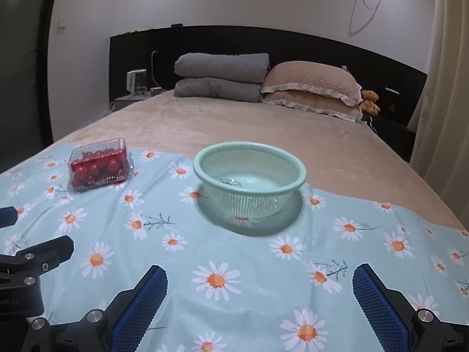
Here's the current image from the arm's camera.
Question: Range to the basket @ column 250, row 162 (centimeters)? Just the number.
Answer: 51.8

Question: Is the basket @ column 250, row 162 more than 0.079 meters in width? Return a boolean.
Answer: true

